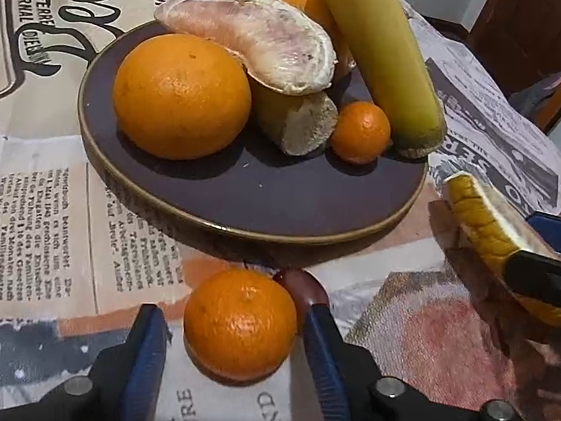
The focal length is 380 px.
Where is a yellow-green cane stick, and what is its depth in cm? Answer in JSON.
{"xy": [382, 46], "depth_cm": 16.7}
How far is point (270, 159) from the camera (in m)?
0.192
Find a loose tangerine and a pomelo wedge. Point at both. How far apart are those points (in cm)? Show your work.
Loose tangerine: pixel (239, 322), depth ≈ 11.1 cm
Pomelo wedge: pixel (253, 38), depth ≈ 16.6 cm
Gap in the image plane ≈ 11.6 cm
Depth gap = 16.6 − 11.1 = 5.5 cm
Total distance = √(gap in the image plane² + depth gap²) = √(11.6² + 5.5²) = 12.8 cm
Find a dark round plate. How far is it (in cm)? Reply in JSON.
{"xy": [265, 203], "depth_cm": 17.1}
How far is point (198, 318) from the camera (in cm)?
11.4
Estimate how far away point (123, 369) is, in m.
0.085
